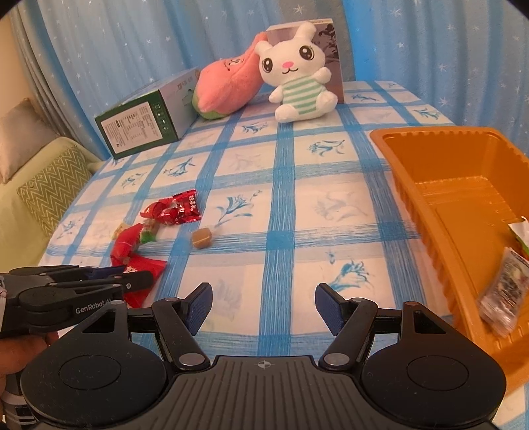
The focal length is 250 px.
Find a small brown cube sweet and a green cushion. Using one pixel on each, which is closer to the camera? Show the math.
Small brown cube sweet: pixel (201, 237), depth ≈ 27.4 cm
Green cushion: pixel (52, 190), depth ≈ 85.4 cm
Depths: 27.4 < 85.4
Closer to the camera: small brown cube sweet
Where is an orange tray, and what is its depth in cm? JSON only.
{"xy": [462, 181], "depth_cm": 24.9}
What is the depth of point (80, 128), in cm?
105.8
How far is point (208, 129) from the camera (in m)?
0.509
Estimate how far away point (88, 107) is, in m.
0.968
